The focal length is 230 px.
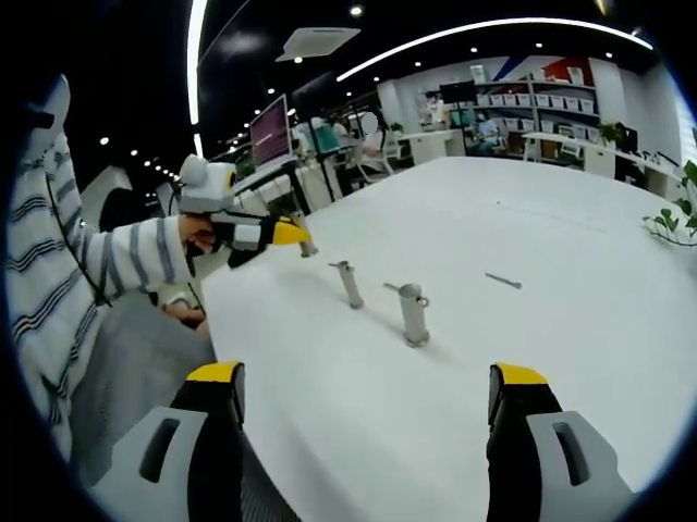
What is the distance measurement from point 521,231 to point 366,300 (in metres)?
0.29

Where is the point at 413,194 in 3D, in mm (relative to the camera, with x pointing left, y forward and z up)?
(-147, 604, 196)

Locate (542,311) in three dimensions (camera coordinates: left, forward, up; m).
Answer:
(-0.198, 0.189, -0.050)

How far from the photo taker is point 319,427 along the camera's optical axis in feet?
0.52

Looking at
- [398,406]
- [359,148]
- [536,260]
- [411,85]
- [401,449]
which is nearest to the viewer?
[401,449]

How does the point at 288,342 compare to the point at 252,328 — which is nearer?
the point at 288,342

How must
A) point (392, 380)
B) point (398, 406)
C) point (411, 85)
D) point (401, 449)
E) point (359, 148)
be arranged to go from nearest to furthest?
point (401, 449) < point (398, 406) < point (392, 380) < point (359, 148) < point (411, 85)

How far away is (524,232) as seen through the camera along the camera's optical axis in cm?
31.8

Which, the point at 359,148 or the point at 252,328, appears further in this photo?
the point at 359,148

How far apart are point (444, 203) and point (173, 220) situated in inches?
20.54

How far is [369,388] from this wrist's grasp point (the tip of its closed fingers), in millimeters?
77

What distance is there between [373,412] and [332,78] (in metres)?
2.06

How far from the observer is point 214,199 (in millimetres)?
230

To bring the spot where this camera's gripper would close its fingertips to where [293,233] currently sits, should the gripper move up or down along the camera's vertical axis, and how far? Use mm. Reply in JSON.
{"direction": "up", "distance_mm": 103}

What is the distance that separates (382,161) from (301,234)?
7.462 feet

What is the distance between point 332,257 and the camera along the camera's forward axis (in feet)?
1.35

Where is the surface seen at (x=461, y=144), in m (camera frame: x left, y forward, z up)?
(-1.739, 3.304, 2.086)

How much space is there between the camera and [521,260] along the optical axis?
0.876 ft

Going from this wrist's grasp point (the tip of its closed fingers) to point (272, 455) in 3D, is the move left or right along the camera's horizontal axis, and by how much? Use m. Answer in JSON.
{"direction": "left", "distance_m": 0.079}

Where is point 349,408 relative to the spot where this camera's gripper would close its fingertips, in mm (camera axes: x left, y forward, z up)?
(13, 47, -62)

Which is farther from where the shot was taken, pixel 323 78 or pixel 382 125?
pixel 382 125

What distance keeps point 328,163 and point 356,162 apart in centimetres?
39.1

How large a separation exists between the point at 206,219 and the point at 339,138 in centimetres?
189.2

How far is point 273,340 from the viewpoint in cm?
26.5

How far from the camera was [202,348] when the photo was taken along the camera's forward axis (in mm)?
269

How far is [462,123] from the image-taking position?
294.4cm

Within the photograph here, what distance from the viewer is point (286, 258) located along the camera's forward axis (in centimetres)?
45.9
